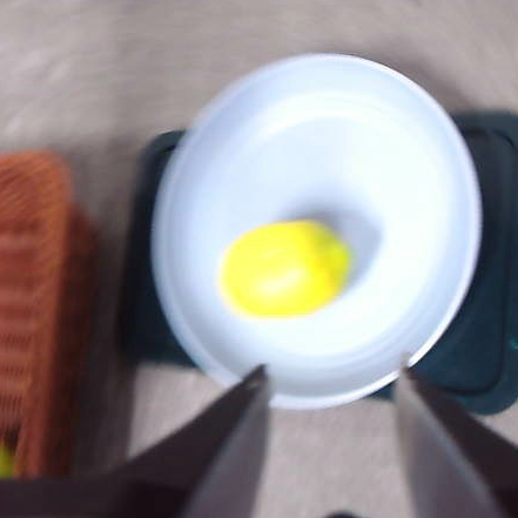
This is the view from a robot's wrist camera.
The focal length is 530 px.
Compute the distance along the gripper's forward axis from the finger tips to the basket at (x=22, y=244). About 288 mm.
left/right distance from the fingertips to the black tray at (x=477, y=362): Right: 73 mm.
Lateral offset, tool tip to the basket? Left: 240 mm.
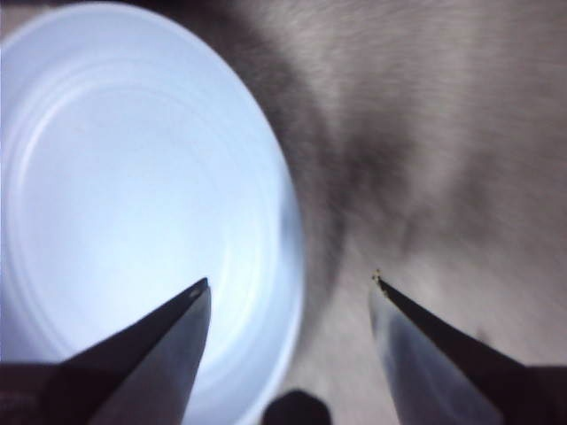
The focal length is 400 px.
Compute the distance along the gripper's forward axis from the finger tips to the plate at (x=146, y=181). About 82 mm.
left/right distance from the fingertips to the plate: Left: 70 mm.
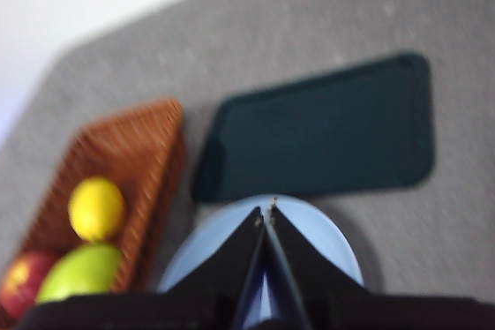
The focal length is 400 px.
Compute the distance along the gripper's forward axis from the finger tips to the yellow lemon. About 308 mm.
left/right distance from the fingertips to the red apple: Left: 258 mm.
